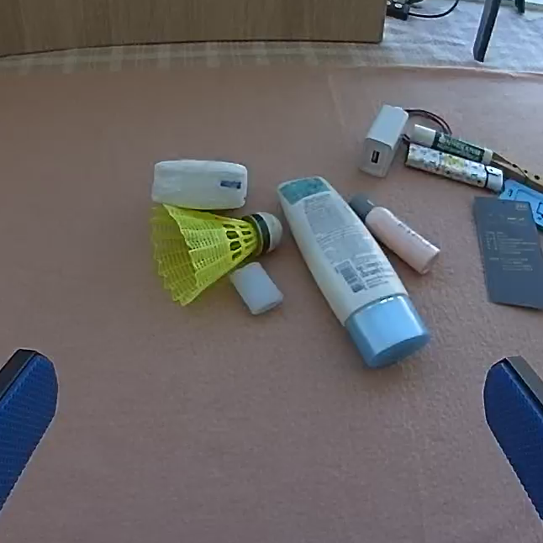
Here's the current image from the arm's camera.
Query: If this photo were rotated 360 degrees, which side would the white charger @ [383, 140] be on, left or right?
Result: Right.
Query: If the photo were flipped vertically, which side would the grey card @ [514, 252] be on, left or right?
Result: Right.
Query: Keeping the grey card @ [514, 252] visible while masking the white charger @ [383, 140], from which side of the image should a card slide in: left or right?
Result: Left.
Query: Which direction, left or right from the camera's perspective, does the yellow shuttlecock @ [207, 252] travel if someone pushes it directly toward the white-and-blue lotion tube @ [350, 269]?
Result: Right.
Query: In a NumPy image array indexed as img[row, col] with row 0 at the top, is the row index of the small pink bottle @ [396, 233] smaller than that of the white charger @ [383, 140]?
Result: No.
